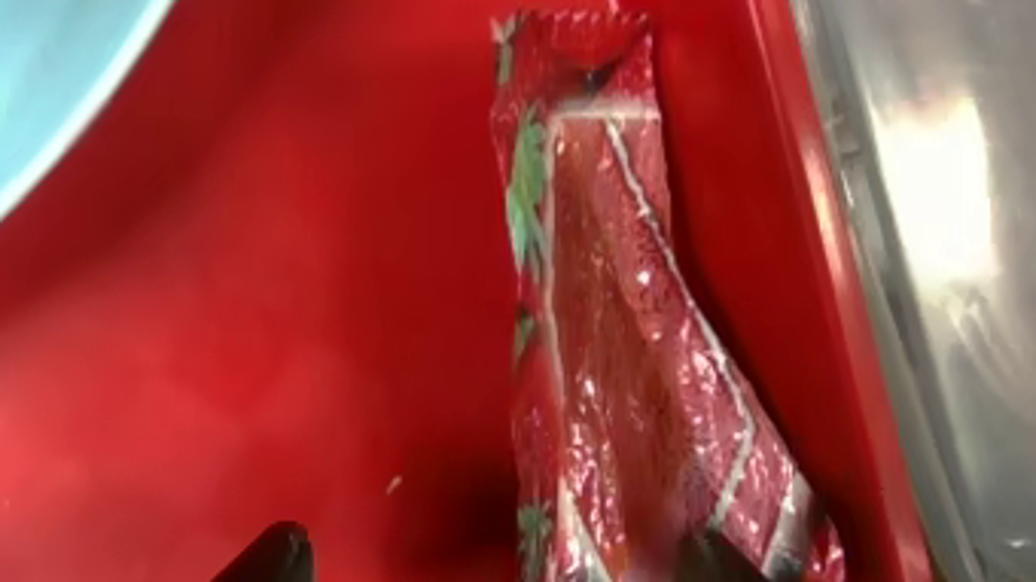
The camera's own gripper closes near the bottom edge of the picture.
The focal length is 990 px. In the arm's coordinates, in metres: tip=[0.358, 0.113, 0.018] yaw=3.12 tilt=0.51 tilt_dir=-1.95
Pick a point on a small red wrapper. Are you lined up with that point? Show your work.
Small red wrapper: at (613, 364)
Spot straight below the gripper: (451, 500)
Error right in the image ~ 0.017 m
Error up in the image ~ 0.017 m
Image right, in the arm's axes = (cos(yaw), sin(yaw)) = (cos(3.12), sin(3.12)) = (-1.000, 0.022)
Image up, in the arm's axes = (-sin(yaw), cos(yaw)) = (-0.022, -1.000)
Move = error right * image right + error up * image up = 0.017 * (-1.000, 0.022) + 0.017 * (-0.022, -1.000) = (-0.017, -0.017) m
Goal = tip + move = (0.358, 0.113) + (-0.017, -0.017) = (0.341, 0.096) m
Length of the move = sqrt((-0.017)**2 + (-0.017)**2) = 0.024 m
Lined up (within 0.02 m)? 0.024 >= 0.02, so no
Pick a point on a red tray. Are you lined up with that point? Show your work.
Red tray: at (351, 272)
Spot straight below the gripper: (451, 500)
Error right in the image ~ -0.013 m
Error up in the image ~ 0.028 m
Image right, in the arm's axes = (cos(yaw), sin(yaw)) = (cos(3.12), sin(3.12)) = (-1.000, 0.022)
Image up, in the arm's axes = (-sin(yaw), cos(yaw)) = (-0.022, -1.000)
Move = error right * image right + error up * image up = -0.013 * (-1.000, 0.022) + 0.028 * (-0.022, -1.000) = (0.012, -0.028) m
Goal = tip + move = (0.358, 0.113) + (0.012, -0.028) = (0.370, 0.085) m
Length of the move = sqrt(0.012**2 + (-0.028)**2) = 0.030 m
Lined up (within 0.02 m)? 0.030 >= 0.02, so no
